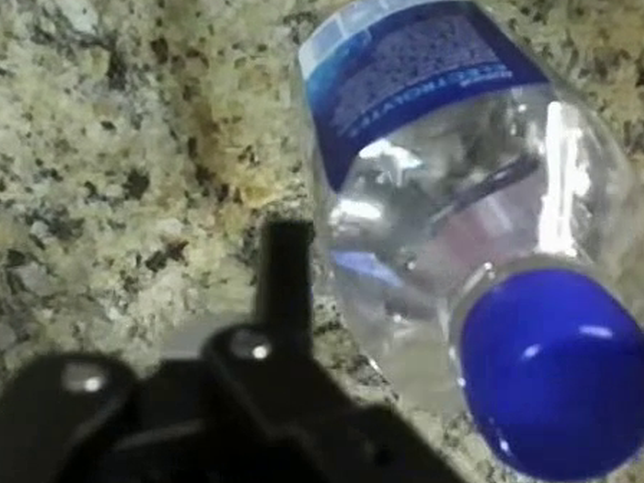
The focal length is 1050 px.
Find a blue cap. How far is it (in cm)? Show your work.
Position in the image: (559, 360)
Edge pixels: (493, 286), (621, 465)
Size in pixels = √((621 − 493)² + (465 − 286)²) = 220 px
Real size ≈ 3.2 cm
Distance = focal length × real size ÷ size in pixels = 1050 × 3.2 ÷ 220 = 15.3 cm
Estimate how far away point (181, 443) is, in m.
0.10
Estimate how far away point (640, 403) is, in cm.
15.2
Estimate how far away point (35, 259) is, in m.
0.34
